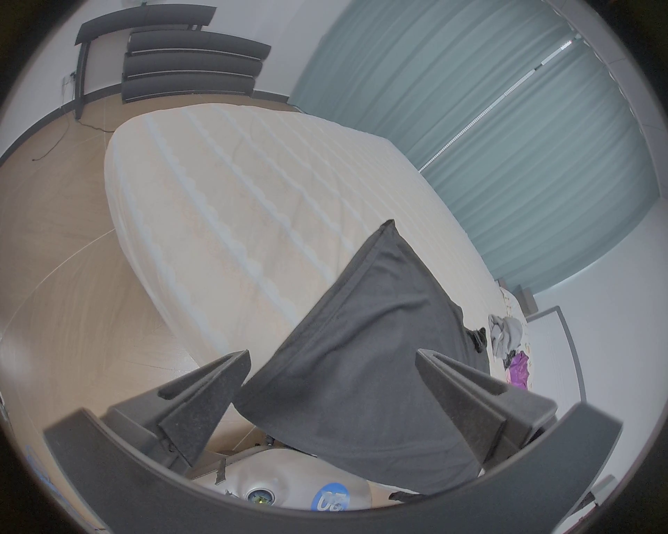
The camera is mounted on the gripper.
Estimate depth: pixel 335,356. Round it. Say it as you would aloud.
Eighteen centimetres.

What's the depth of pixel 263,315 in this frame? Round it. Say it as you would aloud.
Seventeen centimetres.

Quick one: pixel 387,173 or pixel 380,271, which is farther out from the camera?
Pixel 387,173.

Give me the range from the camera to pixel 216,296. Round it. Say it as you would aloud.
Fifteen centimetres.

please estimate depth for pixel 438,389
Round it. Say it as you would aloud.
Six centimetres.

Checking: how far is pixel 294,180 from my camera right now? Round it. Say it as you would aloud.
Twenty-eight centimetres.

